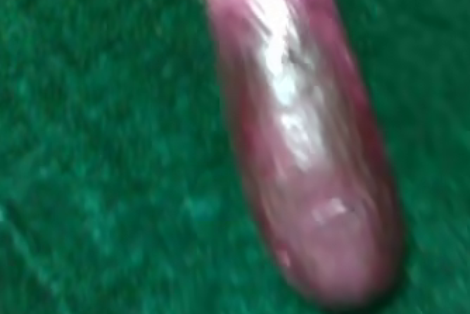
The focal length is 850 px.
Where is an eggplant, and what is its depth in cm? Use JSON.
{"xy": [317, 175], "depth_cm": 22.8}
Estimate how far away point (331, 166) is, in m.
0.228
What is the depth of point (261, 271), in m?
0.276
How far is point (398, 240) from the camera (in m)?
0.243
